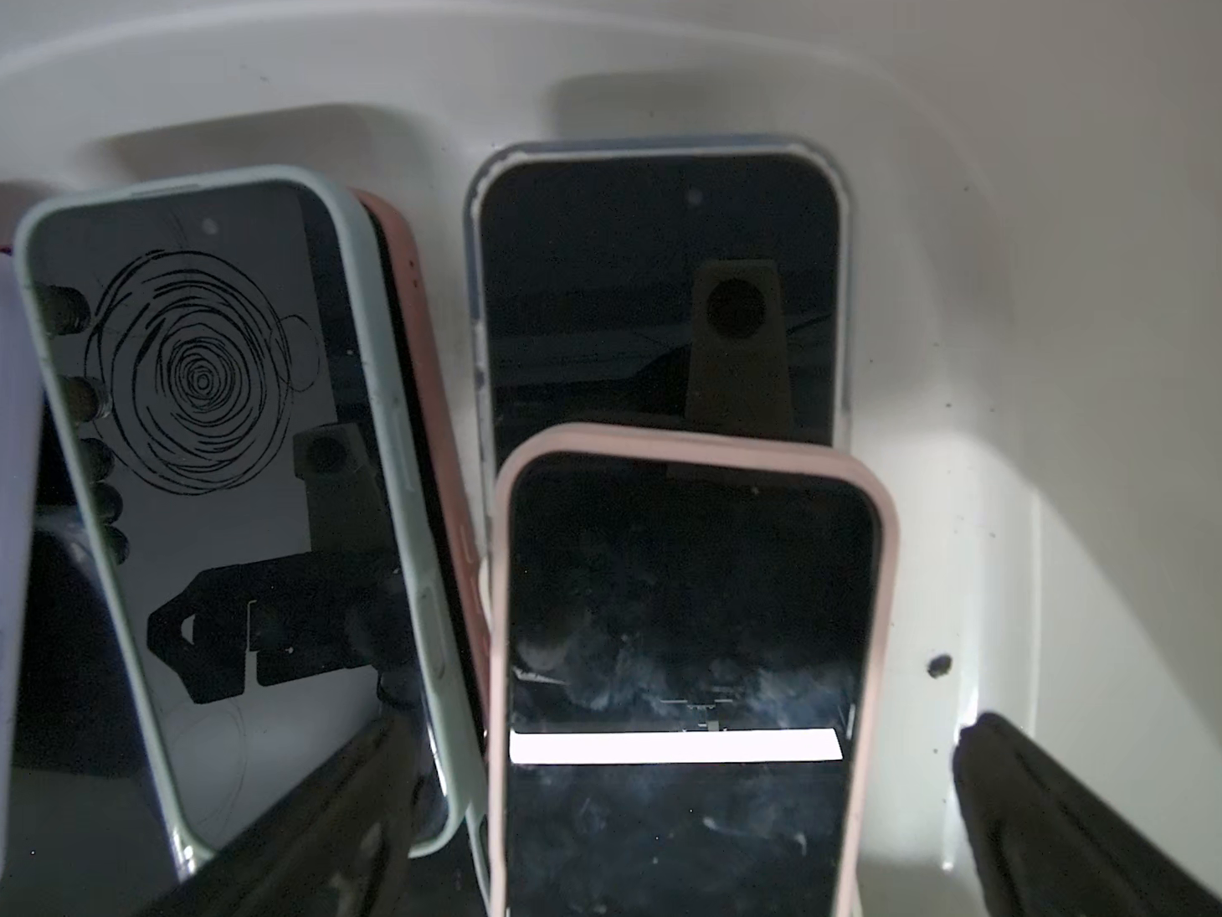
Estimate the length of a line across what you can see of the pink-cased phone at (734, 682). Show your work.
Physical size ≈ 7.5 cm
Edges: (490, 673), (880, 688)
Apparent size = √((880 − 490)² + (688 − 673)²) = 390 px
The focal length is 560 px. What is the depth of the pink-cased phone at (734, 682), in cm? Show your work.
Depth = focal length × physical size ÷ apparent size = 560 × 7.5 ÷ 390 = 10.8 cm
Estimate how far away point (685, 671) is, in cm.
10.8
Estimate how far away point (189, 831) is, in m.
0.144
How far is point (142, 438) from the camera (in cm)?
12.5
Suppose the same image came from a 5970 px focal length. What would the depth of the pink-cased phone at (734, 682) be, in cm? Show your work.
Depth = focal length × physical size ÷ apparent size = 5970 × 7.5 ÷ 390 = 114.8 cm
